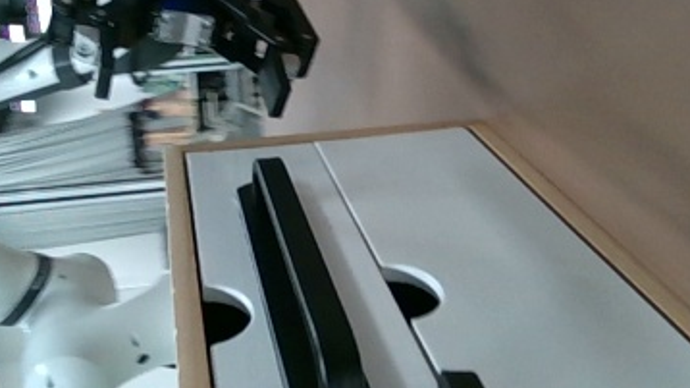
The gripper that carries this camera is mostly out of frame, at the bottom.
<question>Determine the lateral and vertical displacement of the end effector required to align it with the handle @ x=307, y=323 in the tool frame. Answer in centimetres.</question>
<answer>You'd move 2.3 centimetres to the right and 2.2 centimetres down.</answer>
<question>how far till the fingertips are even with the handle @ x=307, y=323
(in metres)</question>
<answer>0.087 metres more.</answer>
